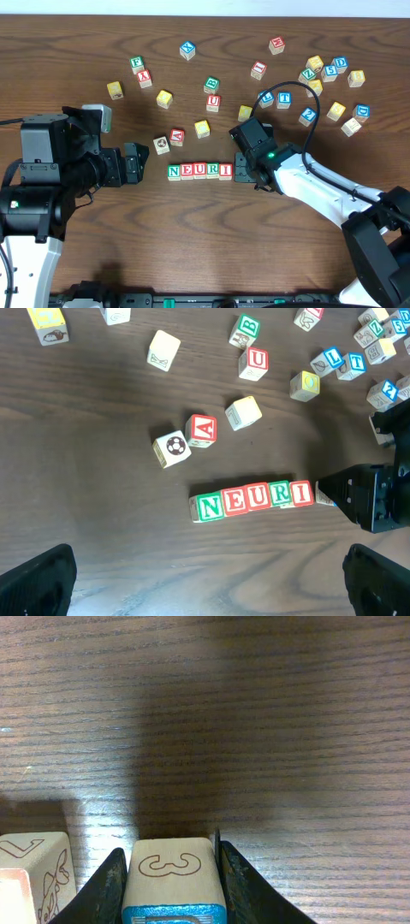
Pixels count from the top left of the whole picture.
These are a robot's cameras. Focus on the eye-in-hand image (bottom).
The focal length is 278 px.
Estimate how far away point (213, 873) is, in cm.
8.5
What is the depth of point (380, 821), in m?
0.103
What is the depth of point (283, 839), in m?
0.107
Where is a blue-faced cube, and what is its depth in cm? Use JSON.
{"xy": [172, 868], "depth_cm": 8.6}
